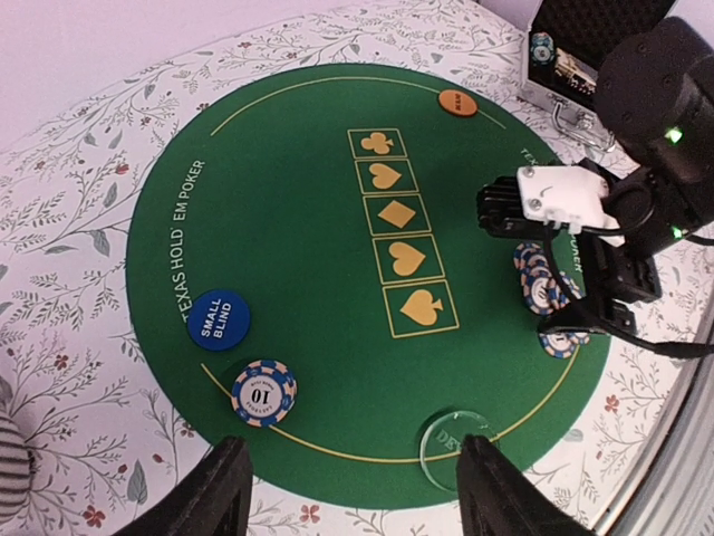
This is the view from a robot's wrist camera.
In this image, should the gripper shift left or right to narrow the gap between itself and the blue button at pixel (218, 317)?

Left

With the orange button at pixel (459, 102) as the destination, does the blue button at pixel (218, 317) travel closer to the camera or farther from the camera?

Farther

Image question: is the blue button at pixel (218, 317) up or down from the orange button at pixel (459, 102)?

Down

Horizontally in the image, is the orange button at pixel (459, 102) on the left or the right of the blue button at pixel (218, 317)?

Right

